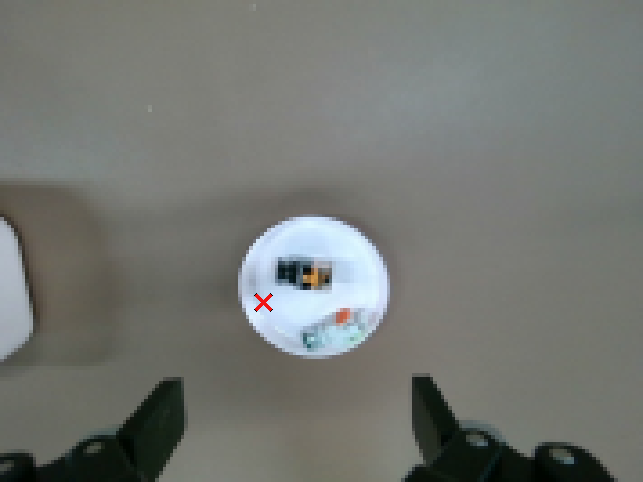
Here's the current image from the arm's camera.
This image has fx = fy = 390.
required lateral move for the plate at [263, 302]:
left
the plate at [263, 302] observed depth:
501 mm
